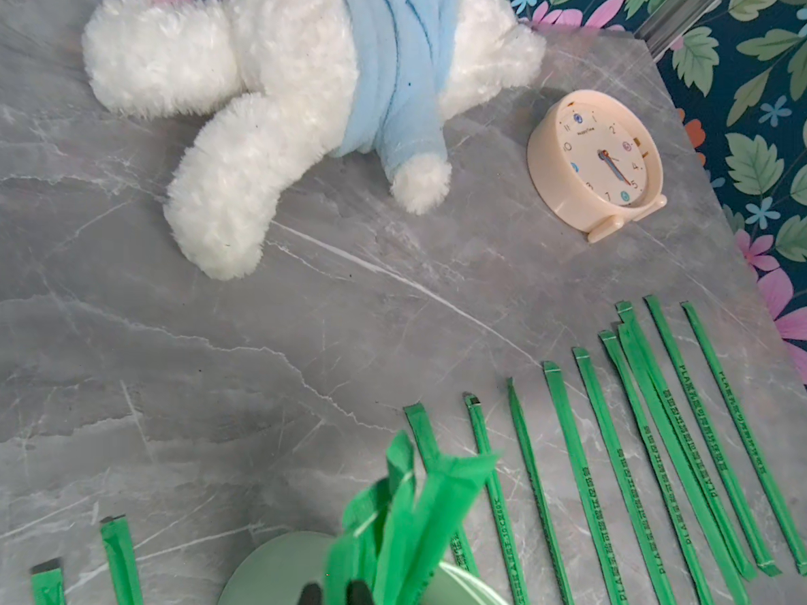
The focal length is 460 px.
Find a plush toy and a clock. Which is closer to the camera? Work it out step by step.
Plush toy: at (343, 51), depth ≈ 27.0 cm
Clock: at (592, 153), depth ≈ 42.8 cm
Depths: 27.0 < 42.8
Answer: plush toy
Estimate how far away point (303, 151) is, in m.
0.284
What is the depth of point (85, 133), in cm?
31.2
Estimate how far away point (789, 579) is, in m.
0.388
